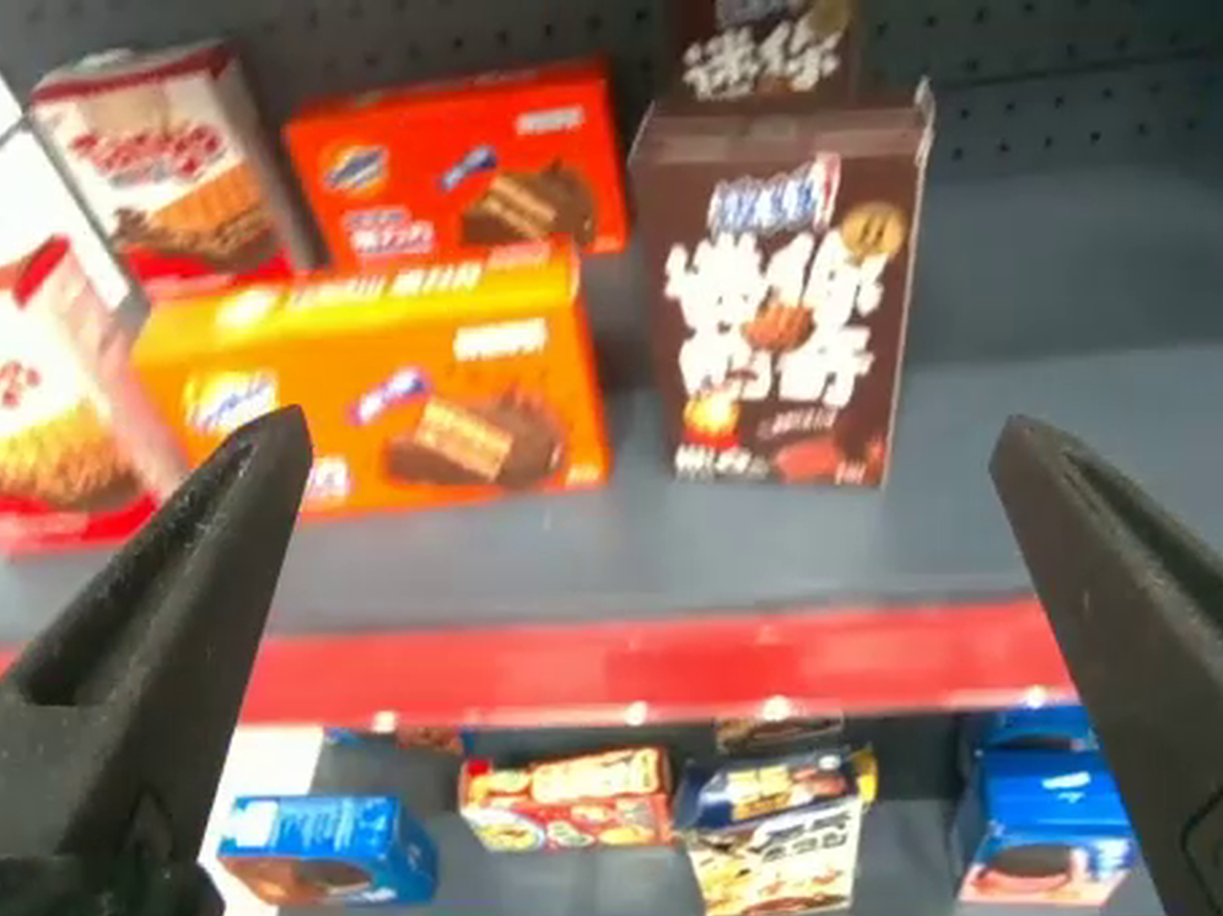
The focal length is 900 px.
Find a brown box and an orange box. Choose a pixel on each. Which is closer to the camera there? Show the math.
Brown box: at (779, 292), depth: about 30.5 cm
Orange box: at (367, 386), depth: about 34.8 cm
Depths: 30.5 < 34.8
Closer to the camera: brown box
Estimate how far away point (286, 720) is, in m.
0.38
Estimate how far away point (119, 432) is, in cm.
36.8
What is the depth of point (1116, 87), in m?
0.48
